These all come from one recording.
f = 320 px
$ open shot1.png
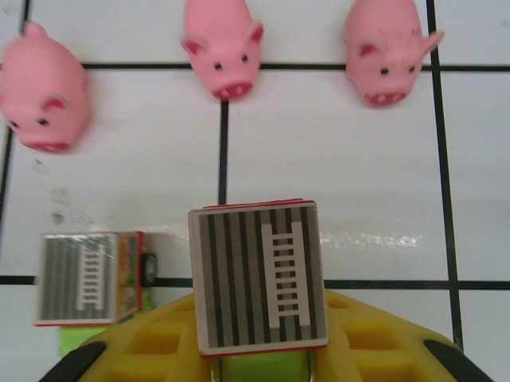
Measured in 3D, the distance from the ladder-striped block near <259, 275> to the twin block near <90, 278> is 6.6 cm.
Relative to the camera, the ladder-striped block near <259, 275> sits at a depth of 6.2 cm.
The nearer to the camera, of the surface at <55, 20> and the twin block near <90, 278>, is the twin block near <90, 278>.
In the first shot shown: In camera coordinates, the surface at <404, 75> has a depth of 12.7 cm.
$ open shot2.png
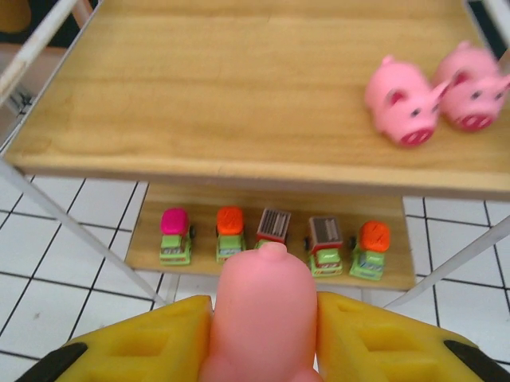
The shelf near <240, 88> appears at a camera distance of 19.8 cm.
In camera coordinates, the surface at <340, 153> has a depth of 16.8 cm.
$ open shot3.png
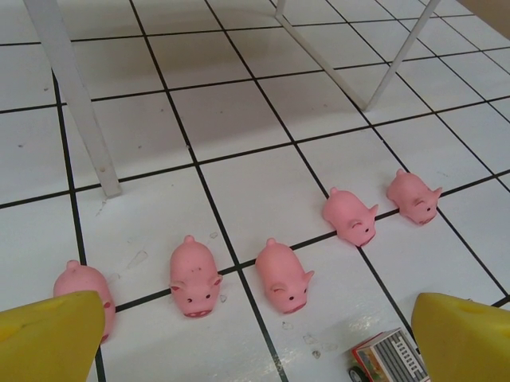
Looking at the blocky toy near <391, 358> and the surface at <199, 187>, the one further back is the surface at <199, 187>.
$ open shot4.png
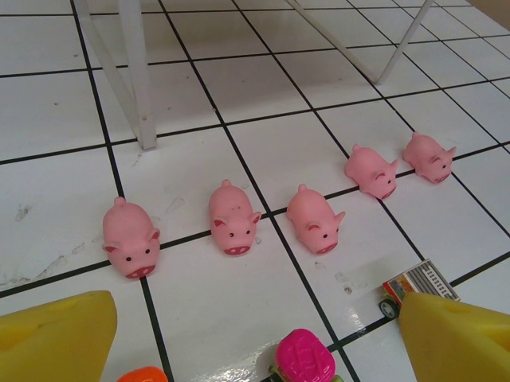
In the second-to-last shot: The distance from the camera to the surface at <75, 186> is 24.5 cm.
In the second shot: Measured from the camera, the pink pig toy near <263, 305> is 7.9 cm away.
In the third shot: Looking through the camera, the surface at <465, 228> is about 28.9 cm away.
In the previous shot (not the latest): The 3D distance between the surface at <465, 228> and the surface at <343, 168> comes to 12.3 cm.
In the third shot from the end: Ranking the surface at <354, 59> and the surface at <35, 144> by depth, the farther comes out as the surface at <354, 59>.
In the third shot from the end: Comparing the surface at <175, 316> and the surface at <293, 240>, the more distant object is the surface at <293, 240>.
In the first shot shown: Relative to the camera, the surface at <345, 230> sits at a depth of 13.8 cm.
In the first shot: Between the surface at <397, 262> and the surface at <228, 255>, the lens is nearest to the surface at <228, 255>.
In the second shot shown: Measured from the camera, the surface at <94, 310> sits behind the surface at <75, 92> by 25.3 cm.
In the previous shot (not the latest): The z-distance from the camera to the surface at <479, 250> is 27.7 cm.
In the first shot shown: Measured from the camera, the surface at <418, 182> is 14.0 cm away.
